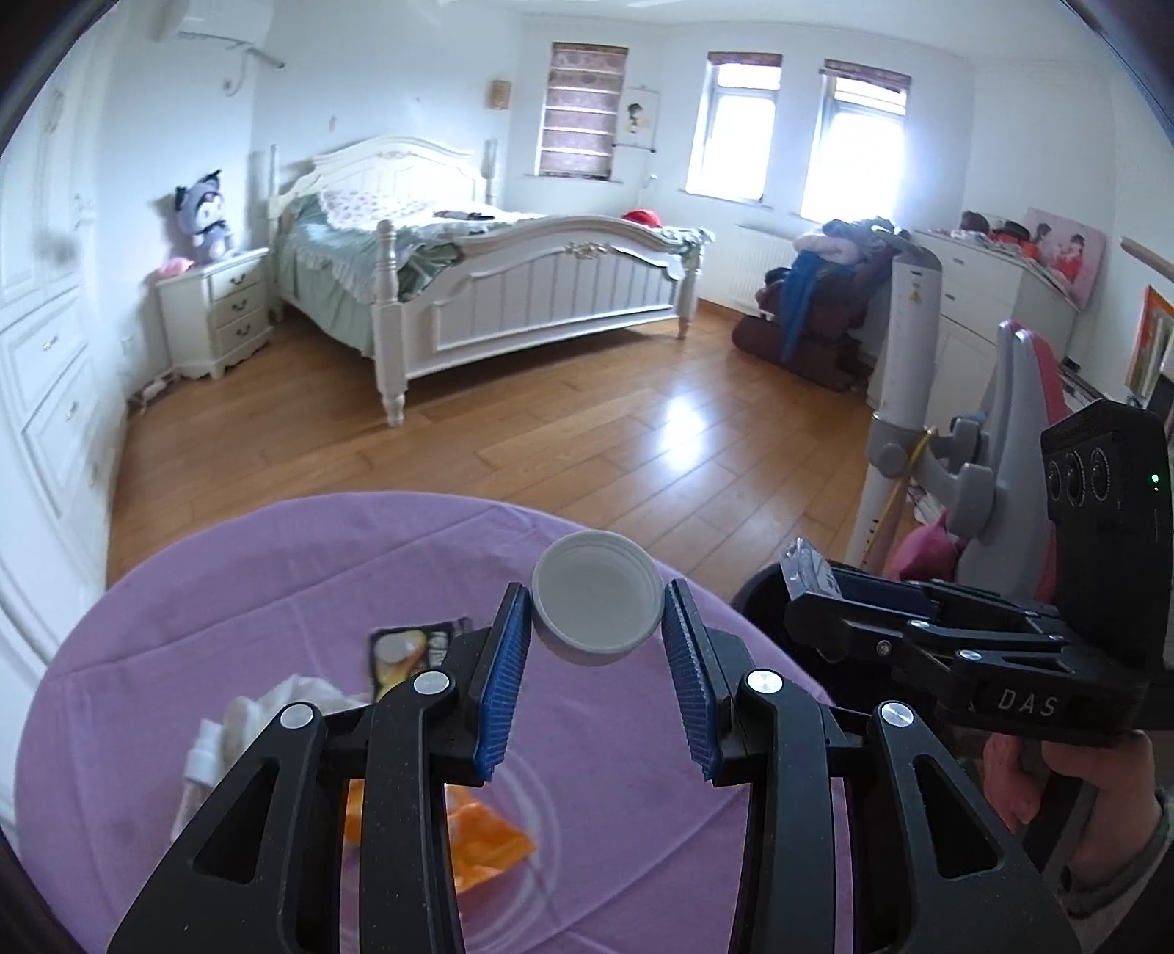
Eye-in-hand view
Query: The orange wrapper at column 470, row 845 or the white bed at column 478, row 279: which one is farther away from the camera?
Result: the white bed
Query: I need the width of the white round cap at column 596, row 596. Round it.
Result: 0.04 meters
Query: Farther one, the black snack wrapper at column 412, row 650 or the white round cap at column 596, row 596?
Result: the black snack wrapper
